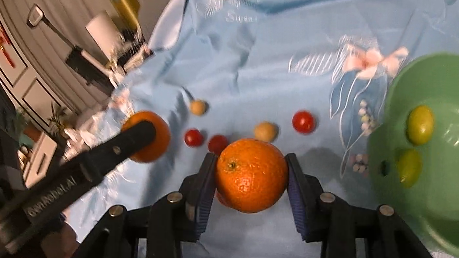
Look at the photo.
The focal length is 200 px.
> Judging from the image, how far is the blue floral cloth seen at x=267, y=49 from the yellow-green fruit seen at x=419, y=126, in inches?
approx. 11.6 inches
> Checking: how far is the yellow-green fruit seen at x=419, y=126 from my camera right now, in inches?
approx. 6.1 inches
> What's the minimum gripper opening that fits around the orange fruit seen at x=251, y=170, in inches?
approx. 1.5 inches
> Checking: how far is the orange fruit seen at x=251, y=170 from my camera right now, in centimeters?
approx. 9.5 centimeters
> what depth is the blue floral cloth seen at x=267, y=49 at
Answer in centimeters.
approx. 37.6 centimeters
